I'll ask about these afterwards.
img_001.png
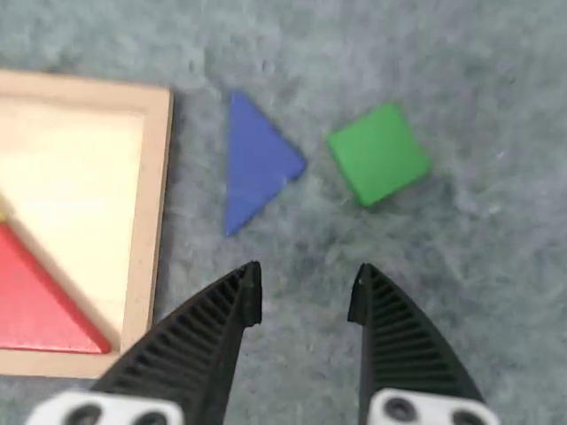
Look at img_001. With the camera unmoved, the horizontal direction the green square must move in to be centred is left.
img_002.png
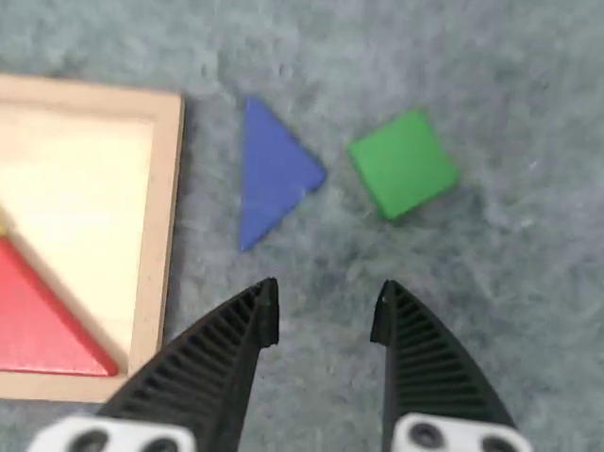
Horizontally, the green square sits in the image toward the right.
